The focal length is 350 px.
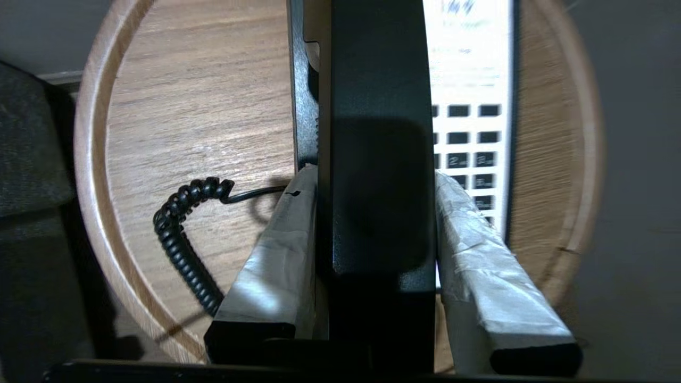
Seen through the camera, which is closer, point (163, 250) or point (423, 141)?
point (423, 141)

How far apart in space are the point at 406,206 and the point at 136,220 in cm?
20.8

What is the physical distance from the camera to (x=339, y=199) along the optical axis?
115mm

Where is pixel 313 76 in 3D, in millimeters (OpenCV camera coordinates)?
(-18, -72, 204)

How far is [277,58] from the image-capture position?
24.9cm

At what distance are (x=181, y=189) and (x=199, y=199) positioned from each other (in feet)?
0.04

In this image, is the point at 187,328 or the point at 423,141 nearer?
the point at 423,141

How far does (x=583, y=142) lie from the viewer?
11.44 inches

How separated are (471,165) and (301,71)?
124 mm

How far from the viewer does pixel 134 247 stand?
24.0cm

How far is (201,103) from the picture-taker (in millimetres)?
242

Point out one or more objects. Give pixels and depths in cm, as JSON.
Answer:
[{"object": "phone handset", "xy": [378, 159], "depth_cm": 11.9}]

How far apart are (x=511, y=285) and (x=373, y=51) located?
0.299 feet

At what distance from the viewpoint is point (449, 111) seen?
0.22m

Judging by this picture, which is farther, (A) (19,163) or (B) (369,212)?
(A) (19,163)

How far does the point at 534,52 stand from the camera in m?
0.29

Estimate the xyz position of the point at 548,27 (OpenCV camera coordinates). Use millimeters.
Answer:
(172, -142, 284)

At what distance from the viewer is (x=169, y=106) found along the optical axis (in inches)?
9.39
